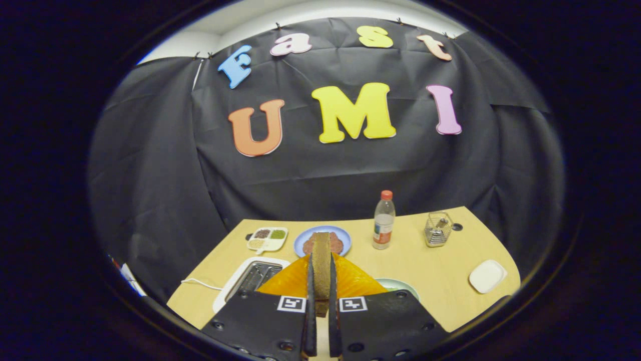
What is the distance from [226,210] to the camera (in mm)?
833

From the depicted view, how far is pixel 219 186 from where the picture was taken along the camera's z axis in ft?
2.60

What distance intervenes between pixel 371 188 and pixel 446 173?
1.456ft

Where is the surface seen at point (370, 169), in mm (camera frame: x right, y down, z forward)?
(210, -75, 732)

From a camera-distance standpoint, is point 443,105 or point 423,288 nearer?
point 423,288

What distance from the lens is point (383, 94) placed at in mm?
603

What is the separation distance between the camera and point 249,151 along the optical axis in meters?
0.75

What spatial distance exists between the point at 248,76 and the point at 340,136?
25.86 inches

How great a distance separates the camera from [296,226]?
68.5 centimetres

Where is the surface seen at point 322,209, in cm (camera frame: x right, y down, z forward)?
(-1.3, 15.5, 81.6)

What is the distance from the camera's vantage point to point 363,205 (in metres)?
0.79

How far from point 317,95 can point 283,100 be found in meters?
0.17

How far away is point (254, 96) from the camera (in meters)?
0.66

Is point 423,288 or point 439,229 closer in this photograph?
point 423,288

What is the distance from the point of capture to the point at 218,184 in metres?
0.79

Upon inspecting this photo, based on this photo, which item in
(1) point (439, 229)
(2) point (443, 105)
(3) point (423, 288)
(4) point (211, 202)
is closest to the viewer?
(3) point (423, 288)

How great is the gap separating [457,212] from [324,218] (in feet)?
2.28

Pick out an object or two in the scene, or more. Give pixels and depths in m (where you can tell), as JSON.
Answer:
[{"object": "small sectioned tray", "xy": [267, 238], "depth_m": 0.581}, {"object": "blue plate", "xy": [340, 235], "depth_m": 0.573}, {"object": "table", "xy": [420, 265], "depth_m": 0.360}, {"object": "bottle", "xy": [383, 220], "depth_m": 0.440}, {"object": "toaster", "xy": [250, 281], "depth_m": 0.239}, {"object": "orange sheet", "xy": [350, 281]}]
